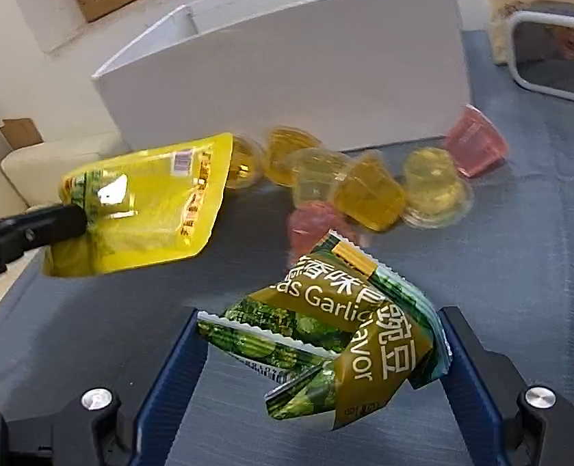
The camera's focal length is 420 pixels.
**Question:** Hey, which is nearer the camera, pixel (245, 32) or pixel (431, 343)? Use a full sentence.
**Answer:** Between pixel (245, 32) and pixel (431, 343), the one that comes first in depth is pixel (431, 343).

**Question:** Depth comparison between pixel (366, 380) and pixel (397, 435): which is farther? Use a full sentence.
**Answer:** Between pixel (366, 380) and pixel (397, 435), the one lying at greater depth is pixel (397, 435).

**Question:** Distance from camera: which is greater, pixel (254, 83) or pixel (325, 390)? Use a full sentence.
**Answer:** Between pixel (254, 83) and pixel (325, 390), the greater distance from the camera belongs to pixel (254, 83).

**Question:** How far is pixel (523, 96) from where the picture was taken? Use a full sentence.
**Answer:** Relative to the camera, pixel (523, 96) sits at a depth of 11.4in.

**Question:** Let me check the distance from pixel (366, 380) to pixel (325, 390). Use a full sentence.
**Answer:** From pixel (366, 380) to pixel (325, 390) it is 0.4in.

